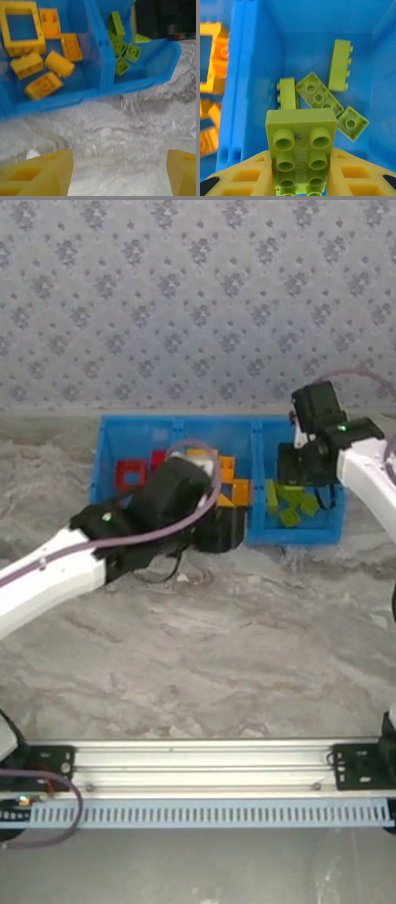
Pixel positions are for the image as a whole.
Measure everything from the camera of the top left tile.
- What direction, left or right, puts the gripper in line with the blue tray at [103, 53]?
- left
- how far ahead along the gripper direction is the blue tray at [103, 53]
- about 0.176 m
